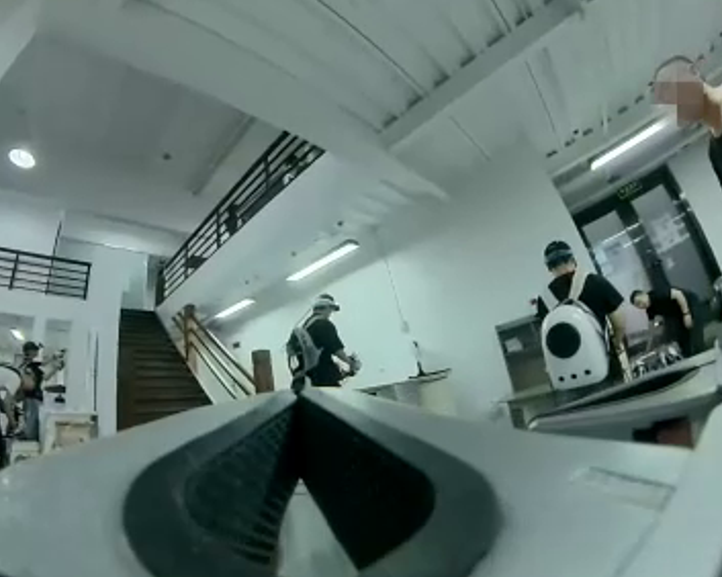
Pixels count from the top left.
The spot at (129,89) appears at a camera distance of 10.0 feet.
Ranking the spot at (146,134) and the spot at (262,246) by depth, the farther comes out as the spot at (146,134).
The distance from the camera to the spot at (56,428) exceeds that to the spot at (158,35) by 2.2 feet.
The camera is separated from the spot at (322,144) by 6.1 feet.
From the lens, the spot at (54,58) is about 6.7 feet away.
